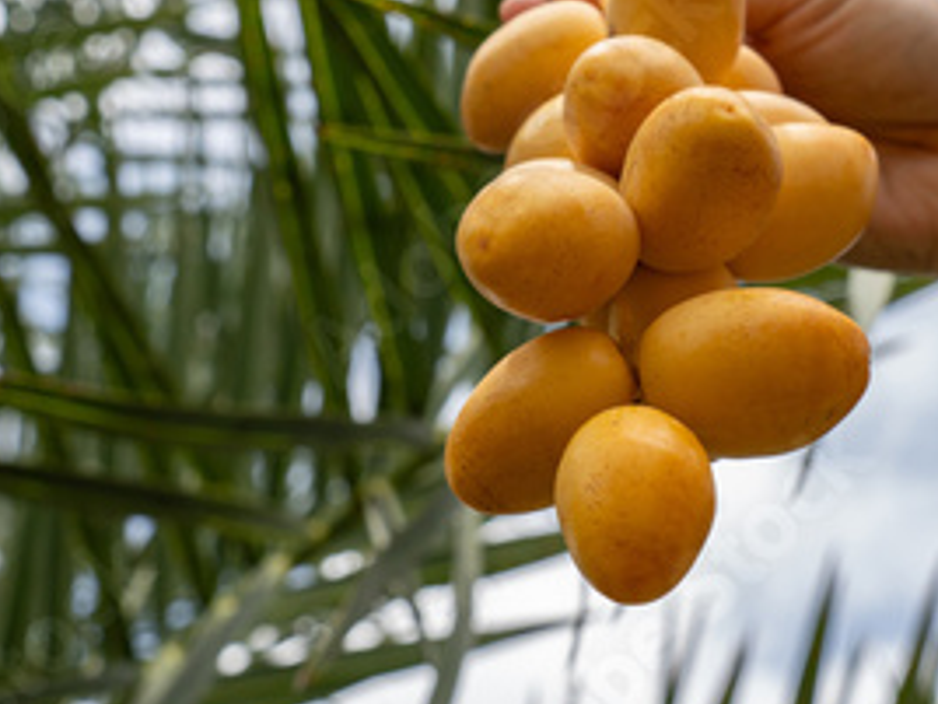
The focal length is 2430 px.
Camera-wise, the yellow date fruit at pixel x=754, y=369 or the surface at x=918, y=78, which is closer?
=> yellow date fruit at pixel x=754, y=369
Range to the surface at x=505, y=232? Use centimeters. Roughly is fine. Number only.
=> 49
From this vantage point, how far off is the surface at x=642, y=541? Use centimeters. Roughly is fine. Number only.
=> 46
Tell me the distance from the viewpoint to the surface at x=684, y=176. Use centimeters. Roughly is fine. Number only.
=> 49
